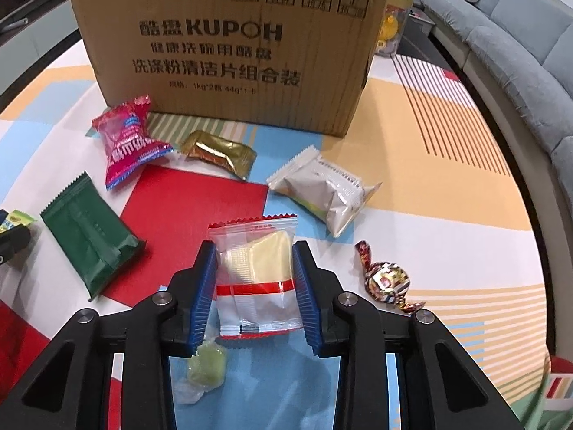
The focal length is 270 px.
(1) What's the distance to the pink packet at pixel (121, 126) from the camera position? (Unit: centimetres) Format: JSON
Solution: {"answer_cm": 18.4}
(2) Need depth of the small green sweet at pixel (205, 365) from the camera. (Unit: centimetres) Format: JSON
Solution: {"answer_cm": 10.8}
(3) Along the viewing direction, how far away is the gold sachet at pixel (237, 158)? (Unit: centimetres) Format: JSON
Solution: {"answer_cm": 19.2}
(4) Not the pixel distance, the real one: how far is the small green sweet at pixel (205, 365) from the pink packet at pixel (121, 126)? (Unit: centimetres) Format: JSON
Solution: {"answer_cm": 17.1}
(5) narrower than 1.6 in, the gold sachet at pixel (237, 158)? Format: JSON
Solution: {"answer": true}
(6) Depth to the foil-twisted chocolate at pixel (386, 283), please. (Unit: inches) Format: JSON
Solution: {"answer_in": 5.1}
